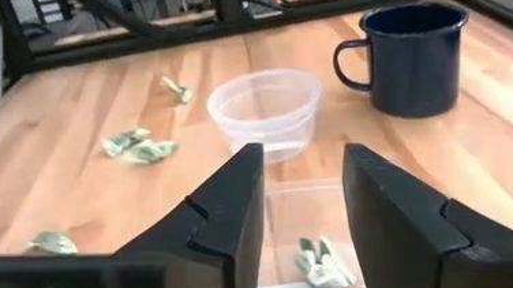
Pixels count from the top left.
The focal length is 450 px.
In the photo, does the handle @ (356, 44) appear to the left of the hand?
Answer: no
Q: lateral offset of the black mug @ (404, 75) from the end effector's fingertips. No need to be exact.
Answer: right: 11 centimetres
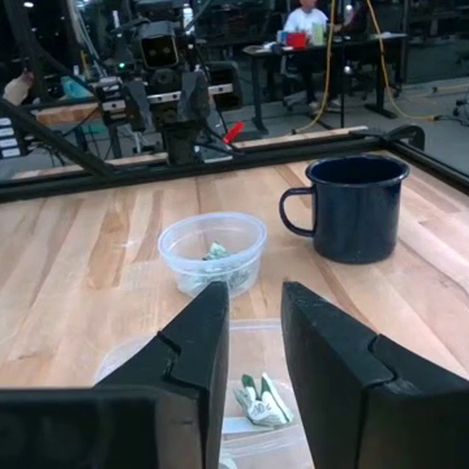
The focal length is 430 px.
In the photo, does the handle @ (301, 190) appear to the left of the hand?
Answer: no
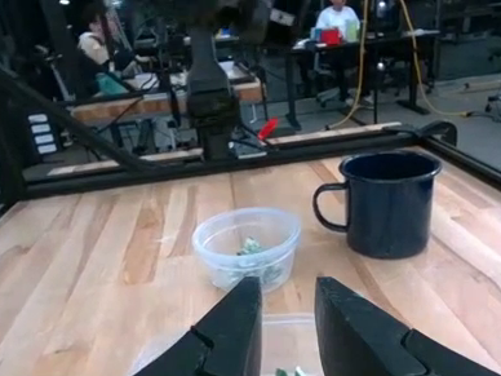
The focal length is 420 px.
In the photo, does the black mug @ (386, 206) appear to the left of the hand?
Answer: no
